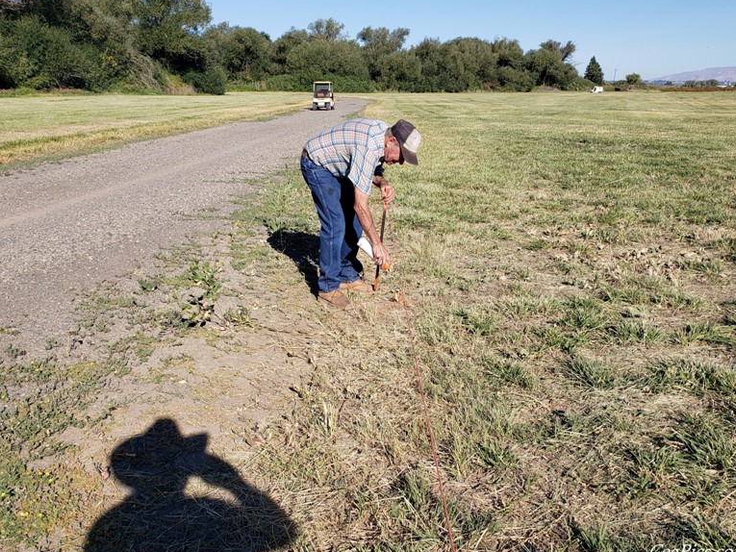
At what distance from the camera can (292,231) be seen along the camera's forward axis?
709 centimetres

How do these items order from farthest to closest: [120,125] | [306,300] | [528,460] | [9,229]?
1. [120,125]
2. [9,229]
3. [306,300]
4. [528,460]

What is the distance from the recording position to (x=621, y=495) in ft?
8.35

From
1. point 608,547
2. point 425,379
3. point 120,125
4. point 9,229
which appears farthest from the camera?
point 120,125

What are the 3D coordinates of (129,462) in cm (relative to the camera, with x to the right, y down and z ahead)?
(-127, 99, 280)

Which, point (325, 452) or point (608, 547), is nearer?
point (608, 547)

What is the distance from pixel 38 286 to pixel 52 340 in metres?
1.41

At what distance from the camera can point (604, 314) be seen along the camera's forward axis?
4490mm

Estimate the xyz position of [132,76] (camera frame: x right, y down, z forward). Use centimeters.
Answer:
(-2521, -2135, 5637)

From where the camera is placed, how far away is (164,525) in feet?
7.95

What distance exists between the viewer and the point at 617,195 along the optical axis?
939cm

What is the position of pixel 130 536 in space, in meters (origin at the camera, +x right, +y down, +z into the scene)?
(-1.06, 1.16, 2.36)

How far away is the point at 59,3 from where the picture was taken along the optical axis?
53.9 meters

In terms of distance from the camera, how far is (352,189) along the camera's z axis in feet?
15.8

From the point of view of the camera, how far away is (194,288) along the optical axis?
5.10 m

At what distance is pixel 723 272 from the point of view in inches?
219

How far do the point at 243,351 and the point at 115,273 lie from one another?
88.5 inches

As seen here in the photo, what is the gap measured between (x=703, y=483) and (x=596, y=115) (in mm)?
32476

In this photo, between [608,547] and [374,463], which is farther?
[374,463]

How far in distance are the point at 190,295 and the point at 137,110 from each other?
28.4m

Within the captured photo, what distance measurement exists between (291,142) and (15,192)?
30.2ft

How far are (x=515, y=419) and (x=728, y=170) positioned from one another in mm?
11670

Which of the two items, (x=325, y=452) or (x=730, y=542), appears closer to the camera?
(x=730, y=542)
